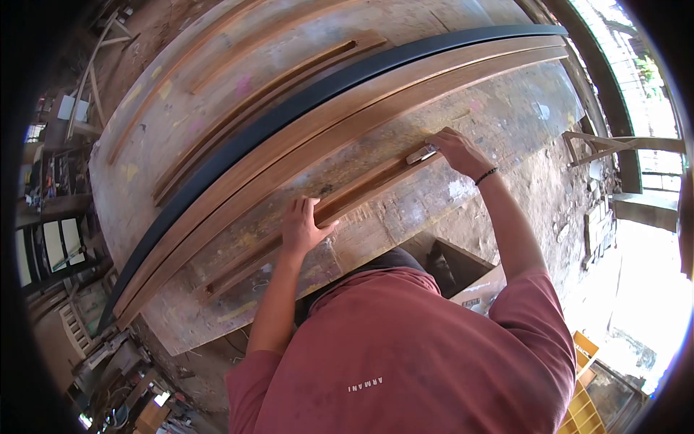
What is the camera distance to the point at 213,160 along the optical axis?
20.17 inches

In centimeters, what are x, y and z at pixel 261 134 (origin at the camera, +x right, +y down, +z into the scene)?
(-24.4, -23.1, 50.8)

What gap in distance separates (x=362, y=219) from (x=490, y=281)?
59.8 cm

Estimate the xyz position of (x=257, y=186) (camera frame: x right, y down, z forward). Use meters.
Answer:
(-0.256, -0.097, 0.530)

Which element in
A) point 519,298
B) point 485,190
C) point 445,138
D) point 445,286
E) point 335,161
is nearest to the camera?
point 519,298

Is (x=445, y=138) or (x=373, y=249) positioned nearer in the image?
(x=445, y=138)

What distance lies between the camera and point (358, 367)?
8.72 inches

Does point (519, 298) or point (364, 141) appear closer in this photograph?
point (519, 298)

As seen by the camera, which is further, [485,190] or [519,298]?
[485,190]

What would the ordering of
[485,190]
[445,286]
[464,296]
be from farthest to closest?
[445,286]
[464,296]
[485,190]

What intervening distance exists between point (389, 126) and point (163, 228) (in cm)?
76.2

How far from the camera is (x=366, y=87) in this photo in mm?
498

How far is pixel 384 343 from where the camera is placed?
0.24 metres

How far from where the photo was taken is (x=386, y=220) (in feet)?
1.97

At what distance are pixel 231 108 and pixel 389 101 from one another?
0.45 meters

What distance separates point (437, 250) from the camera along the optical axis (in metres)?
1.46

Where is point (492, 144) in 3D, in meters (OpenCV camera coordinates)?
(0.426, -0.247, 0.567)

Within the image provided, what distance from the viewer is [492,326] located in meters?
0.22

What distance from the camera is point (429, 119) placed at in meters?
0.56

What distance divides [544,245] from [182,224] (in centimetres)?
241.0

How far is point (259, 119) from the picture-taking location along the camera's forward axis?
513 millimetres

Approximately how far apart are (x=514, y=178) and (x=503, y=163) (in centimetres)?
107.8

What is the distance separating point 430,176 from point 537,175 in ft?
5.08
